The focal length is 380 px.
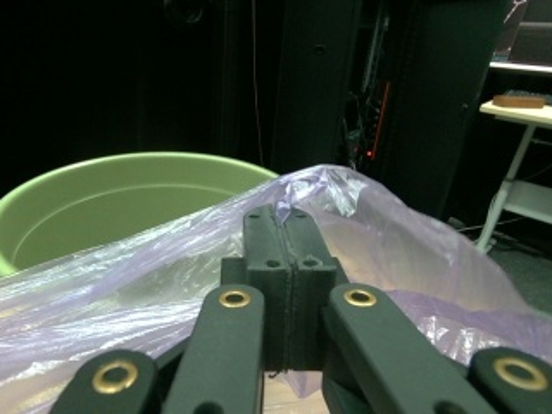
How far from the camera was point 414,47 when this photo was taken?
6.064 ft

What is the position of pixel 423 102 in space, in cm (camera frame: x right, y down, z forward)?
(68.3, -48.7, 181.2)

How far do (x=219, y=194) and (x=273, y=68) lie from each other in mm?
1372

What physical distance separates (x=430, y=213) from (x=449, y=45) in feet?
2.403

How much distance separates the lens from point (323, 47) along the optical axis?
59.92 inches

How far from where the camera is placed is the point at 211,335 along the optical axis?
0.061 meters

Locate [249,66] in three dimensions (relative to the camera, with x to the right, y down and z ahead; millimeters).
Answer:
(-114, -588, 1565)

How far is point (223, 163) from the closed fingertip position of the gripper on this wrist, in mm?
242

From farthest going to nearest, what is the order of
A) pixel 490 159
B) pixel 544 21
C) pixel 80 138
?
pixel 490 159
pixel 544 21
pixel 80 138

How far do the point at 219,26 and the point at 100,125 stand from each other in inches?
23.71

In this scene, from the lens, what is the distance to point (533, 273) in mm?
1799

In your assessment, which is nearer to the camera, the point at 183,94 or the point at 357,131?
the point at 183,94

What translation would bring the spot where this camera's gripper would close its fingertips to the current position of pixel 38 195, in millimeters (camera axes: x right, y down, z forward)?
(-178, -15, 156)

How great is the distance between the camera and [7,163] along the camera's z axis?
1.177 metres

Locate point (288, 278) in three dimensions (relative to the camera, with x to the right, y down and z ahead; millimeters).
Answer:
(3, 16, 83)

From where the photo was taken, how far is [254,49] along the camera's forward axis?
1533 millimetres

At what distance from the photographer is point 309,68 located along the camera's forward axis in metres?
1.570

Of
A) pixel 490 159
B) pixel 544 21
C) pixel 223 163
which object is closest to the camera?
pixel 223 163

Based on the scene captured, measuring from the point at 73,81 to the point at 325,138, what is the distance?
1017 millimetres

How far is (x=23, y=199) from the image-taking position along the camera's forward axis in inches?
9.95

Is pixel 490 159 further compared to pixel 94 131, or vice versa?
pixel 490 159

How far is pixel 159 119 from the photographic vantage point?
1533 mm

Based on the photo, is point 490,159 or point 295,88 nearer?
point 295,88

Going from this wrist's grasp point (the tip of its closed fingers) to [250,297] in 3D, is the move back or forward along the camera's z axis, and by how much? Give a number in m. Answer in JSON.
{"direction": "back", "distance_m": 0.040}

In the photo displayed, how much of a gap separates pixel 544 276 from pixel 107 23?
208.0 cm

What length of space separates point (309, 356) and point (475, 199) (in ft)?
6.936

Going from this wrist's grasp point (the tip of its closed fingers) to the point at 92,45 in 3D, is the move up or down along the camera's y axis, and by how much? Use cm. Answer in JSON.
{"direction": "up", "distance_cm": 56.4}
